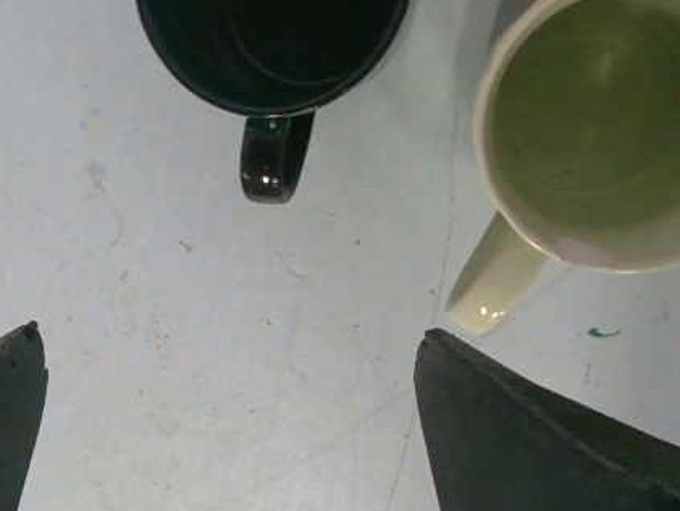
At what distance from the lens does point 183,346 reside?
13.48 inches

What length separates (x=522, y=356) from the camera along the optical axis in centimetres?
31.9

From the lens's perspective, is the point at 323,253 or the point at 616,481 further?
the point at 323,253

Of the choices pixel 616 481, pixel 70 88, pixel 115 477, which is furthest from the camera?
pixel 115 477

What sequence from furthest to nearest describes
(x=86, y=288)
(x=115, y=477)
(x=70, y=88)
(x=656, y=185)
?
(x=115, y=477) → (x=86, y=288) → (x=70, y=88) → (x=656, y=185)

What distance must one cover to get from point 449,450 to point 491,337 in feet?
0.64

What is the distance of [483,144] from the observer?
0.698ft

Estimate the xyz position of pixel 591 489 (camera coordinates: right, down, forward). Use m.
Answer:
(0.027, 0.026, 0.081)

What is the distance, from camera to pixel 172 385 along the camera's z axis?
1.144 ft

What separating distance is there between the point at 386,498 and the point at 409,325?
9.1 centimetres

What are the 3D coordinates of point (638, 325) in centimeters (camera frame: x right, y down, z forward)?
(12.2, 2.9, 30.9)

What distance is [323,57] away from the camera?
0.29 meters

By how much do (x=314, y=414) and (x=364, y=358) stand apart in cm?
4.0

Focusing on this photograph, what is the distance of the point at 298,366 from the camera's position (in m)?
0.34

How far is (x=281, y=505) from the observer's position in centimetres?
35.6

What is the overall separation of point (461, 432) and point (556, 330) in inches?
8.05

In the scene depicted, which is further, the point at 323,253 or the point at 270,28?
the point at 323,253

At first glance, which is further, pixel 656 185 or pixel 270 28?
pixel 270 28

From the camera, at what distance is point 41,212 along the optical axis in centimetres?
33.5

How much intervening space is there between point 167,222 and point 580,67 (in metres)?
0.19

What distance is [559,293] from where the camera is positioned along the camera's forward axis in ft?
1.02

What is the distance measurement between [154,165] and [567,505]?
10.66 inches

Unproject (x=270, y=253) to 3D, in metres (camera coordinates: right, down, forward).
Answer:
(-0.033, -0.001, 0.324)
